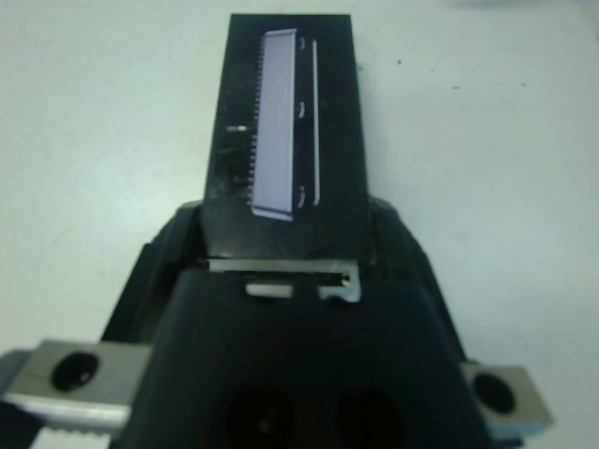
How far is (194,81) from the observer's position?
0.489ft

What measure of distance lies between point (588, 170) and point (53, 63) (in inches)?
11.50

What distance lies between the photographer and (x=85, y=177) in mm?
142

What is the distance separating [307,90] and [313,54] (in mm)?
20

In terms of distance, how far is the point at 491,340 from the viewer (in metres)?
0.12

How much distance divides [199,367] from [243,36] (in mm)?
135

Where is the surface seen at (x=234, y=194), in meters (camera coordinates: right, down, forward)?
(-0.017, -0.011, 0.096)

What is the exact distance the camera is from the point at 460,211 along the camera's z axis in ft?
0.43

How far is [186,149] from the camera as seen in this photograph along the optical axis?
0.14 meters

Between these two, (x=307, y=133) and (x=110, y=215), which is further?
(x=110, y=215)

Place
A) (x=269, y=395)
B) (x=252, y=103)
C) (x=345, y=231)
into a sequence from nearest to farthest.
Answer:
(x=269, y=395) → (x=345, y=231) → (x=252, y=103)

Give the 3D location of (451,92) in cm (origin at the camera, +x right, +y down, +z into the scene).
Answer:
(8.7, -6.9, 14.2)

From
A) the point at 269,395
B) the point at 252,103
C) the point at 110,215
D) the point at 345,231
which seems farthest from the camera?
the point at 110,215

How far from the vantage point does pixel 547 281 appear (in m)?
0.12

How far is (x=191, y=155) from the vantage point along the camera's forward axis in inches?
5.57

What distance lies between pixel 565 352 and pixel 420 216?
86 millimetres

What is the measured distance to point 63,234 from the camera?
0.451 ft

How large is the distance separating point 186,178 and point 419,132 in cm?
11.9

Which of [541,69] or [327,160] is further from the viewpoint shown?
[541,69]

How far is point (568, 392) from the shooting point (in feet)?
0.38

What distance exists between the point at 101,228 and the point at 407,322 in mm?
143

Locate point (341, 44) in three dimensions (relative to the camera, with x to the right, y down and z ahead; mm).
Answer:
(25, -78, 119)

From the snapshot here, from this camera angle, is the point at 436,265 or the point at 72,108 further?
the point at 72,108
